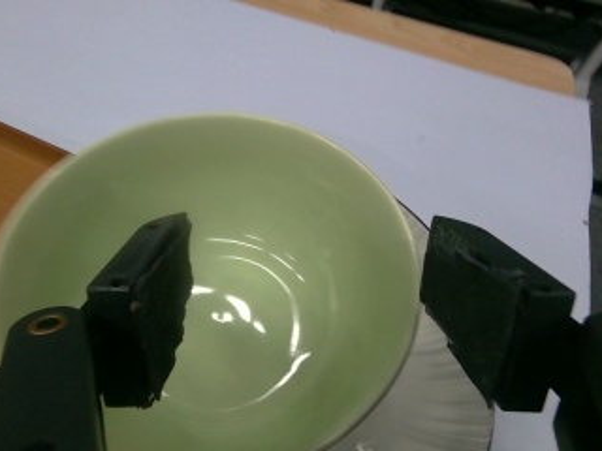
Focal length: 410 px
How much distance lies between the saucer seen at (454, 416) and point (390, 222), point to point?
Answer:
8.5 cm
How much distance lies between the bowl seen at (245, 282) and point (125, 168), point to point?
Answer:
7.2 cm
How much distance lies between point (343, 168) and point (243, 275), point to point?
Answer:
6.9 cm
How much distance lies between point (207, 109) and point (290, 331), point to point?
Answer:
16.5 cm
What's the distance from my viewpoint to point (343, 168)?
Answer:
15.6 cm
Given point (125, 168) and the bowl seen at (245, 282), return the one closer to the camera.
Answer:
point (125, 168)
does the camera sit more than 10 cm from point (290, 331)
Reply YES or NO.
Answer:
YES
